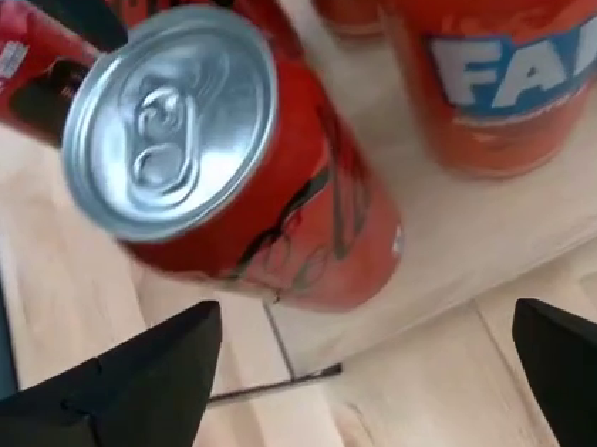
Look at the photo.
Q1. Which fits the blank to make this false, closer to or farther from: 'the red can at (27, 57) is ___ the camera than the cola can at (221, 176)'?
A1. Closer to

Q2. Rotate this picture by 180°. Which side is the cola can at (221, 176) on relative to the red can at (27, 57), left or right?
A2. Left

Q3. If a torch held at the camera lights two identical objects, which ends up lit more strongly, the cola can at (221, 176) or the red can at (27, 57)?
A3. The cola can

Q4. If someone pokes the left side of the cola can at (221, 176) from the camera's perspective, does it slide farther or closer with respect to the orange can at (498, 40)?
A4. Closer

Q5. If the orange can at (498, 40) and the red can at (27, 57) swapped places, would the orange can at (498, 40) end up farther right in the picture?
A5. No

